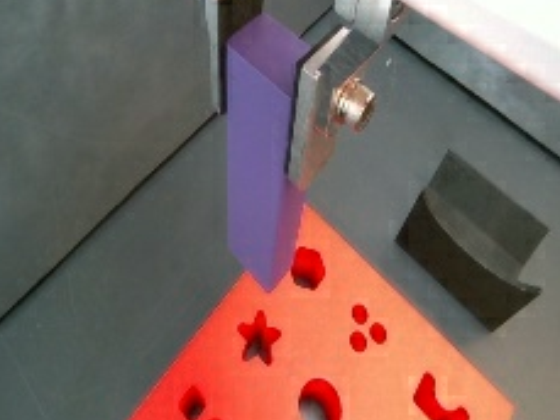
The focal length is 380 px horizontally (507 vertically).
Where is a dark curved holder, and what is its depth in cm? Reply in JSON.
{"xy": [478, 233], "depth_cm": 44.1}
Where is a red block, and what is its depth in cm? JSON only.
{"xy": [331, 389], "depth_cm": 32.4}
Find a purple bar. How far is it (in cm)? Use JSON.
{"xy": [265, 157], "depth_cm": 15.2}
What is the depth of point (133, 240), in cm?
42.4
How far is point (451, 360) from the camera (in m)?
0.33
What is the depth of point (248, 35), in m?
0.14
